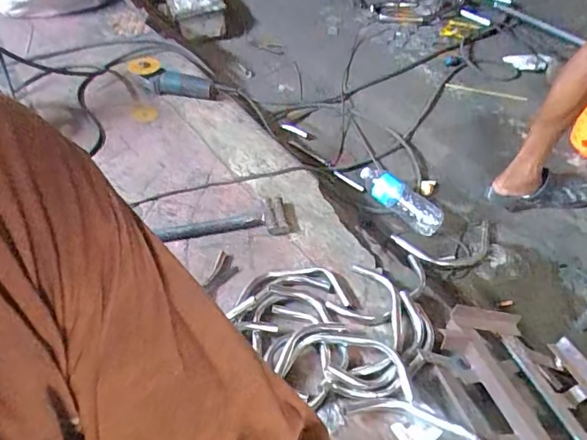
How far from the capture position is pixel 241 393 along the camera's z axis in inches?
10.53

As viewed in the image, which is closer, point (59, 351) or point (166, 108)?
point (59, 351)

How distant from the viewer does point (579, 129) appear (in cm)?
131.6

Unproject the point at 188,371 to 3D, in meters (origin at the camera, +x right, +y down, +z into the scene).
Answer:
(-0.052, 0.075, 0.240)

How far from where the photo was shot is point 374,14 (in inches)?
78.24

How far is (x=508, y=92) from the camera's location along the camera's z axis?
1.605 metres

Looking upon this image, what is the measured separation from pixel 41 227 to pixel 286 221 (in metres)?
0.901

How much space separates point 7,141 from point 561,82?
1193 millimetres

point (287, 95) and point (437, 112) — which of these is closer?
point (437, 112)

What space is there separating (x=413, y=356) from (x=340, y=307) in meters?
0.164

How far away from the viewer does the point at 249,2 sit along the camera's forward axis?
2093 millimetres

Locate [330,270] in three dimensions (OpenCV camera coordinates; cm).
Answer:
(7.6, 10.3, 98.6)

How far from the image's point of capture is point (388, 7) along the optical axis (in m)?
2.063

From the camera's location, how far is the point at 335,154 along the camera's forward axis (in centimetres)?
150.7

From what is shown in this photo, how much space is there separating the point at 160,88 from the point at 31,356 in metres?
1.368

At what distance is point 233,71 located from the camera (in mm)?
1830

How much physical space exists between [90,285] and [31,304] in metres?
0.027

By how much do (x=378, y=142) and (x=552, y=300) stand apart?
680mm

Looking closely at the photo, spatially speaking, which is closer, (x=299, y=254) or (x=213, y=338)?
(x=213, y=338)

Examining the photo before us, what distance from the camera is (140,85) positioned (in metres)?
1.433

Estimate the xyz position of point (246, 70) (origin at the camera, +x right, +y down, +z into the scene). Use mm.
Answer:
(-174, -553, 1791)

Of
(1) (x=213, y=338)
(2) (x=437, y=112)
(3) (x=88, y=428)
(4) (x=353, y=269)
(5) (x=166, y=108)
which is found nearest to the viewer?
(3) (x=88, y=428)

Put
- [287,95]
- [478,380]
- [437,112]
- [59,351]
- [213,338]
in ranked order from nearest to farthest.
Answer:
1. [59,351]
2. [213,338]
3. [478,380]
4. [437,112]
5. [287,95]
